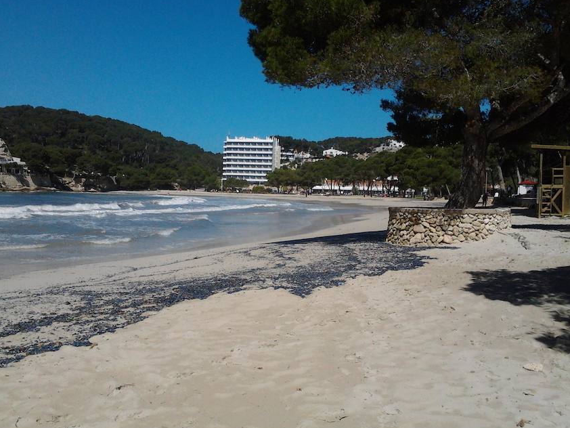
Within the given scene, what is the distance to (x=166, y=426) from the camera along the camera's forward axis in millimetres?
2638

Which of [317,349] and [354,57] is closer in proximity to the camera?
[317,349]

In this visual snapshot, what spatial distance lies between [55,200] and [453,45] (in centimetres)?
5272

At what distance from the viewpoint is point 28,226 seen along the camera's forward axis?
65.2ft

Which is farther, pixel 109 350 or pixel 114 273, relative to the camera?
pixel 114 273

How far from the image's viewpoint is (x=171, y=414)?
2.77 meters

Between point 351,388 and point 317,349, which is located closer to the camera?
point 351,388

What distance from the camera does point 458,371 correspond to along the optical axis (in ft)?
10.6

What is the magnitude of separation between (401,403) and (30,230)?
61.8 feet

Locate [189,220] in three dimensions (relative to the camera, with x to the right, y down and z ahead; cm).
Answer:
(-544, 37, 2607)

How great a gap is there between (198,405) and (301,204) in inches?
2236

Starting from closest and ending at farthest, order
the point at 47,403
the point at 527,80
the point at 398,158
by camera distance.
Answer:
1. the point at 47,403
2. the point at 527,80
3. the point at 398,158

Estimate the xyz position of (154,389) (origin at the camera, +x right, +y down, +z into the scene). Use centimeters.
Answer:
(-90, 120, 315)

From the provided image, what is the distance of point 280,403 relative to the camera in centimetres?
287

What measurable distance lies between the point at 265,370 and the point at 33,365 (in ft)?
6.09

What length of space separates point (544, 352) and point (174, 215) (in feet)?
93.0

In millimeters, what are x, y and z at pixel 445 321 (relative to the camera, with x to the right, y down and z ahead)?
(1537, 1029, 4340)

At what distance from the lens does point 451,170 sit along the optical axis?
160 feet

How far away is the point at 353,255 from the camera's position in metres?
8.74

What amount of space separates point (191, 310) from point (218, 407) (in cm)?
246

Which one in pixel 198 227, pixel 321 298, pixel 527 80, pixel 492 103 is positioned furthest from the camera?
pixel 198 227

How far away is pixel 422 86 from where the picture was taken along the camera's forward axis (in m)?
8.48

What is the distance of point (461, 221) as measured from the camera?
31.1ft
